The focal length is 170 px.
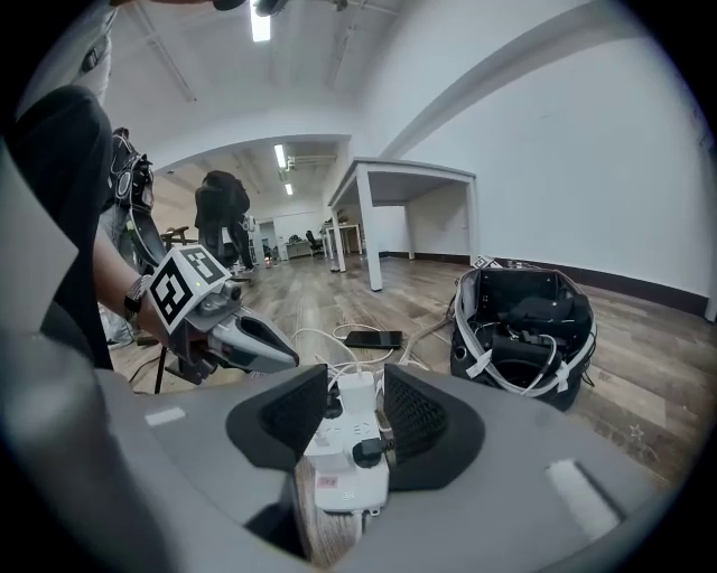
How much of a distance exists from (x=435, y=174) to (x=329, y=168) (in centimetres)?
481.0

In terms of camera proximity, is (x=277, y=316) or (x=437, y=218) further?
(x=437, y=218)

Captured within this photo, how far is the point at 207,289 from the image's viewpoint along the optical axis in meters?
0.139

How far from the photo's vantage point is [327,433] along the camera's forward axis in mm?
200

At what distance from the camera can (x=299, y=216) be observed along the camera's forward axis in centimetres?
529.8

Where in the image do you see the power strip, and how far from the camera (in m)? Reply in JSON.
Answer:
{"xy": [348, 432], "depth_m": 0.200}

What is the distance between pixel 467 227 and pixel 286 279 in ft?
6.448

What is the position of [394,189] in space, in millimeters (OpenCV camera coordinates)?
(313, -794, 1290)

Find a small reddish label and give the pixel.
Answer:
(325, 482)

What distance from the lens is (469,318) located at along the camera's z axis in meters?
0.468

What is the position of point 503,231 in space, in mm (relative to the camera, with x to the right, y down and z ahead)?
(1046, -382, 959)

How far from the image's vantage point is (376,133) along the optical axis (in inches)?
73.59

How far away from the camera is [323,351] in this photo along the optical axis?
0.468 metres

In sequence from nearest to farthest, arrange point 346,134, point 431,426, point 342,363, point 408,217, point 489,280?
point 431,426 < point 342,363 < point 489,280 < point 408,217 < point 346,134

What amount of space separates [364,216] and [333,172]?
4550 millimetres

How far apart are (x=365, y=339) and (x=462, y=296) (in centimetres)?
29.0

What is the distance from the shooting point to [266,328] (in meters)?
0.205

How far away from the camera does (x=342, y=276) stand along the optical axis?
5.197ft

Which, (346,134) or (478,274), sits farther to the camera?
(346,134)
